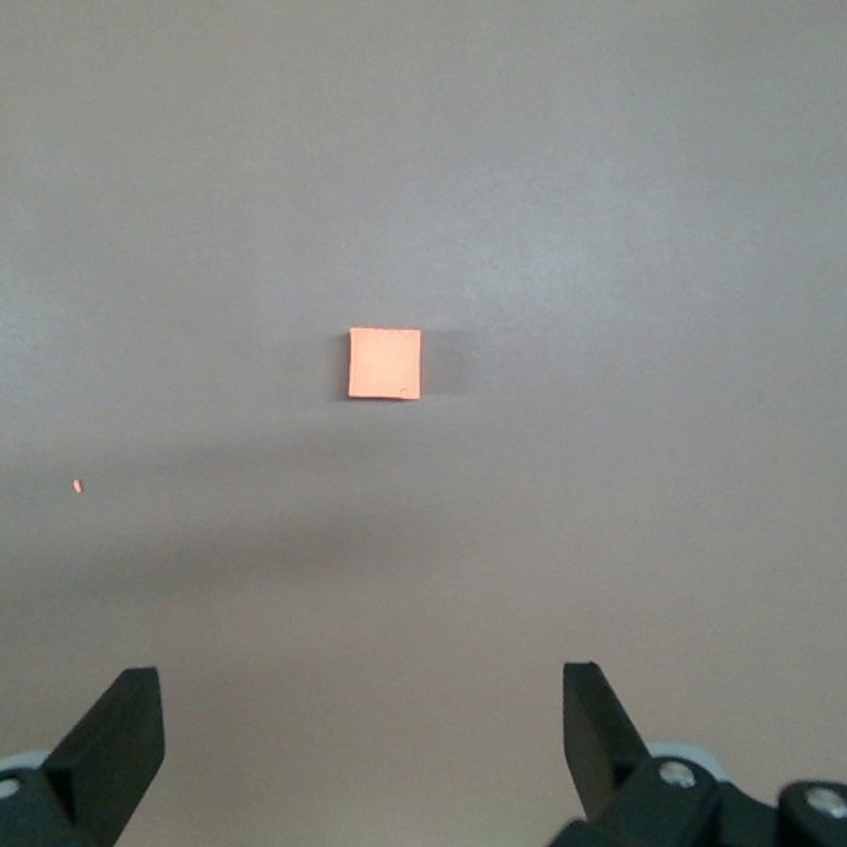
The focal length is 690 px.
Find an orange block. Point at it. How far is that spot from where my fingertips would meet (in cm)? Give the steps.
Where the fingertips would meet: at (363, 674), depth ≈ 16.4 cm
Orange block: at (382, 353), depth ≈ 60.0 cm
Ahead = object depth - fingertip depth = 60.0 - 16.4 = 43.6 cm
Right of the fingertips ≈ -1.2 cm
Down from the fingertips ≈ -12.3 cm
Straight-line distance = √(ahead² + right² + down²) = √(43.6² + (-1.2)² + (-12.3)²) = 45.3 cm
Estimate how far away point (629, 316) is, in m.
0.64
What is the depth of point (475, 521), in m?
0.67
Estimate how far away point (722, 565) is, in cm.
67.3
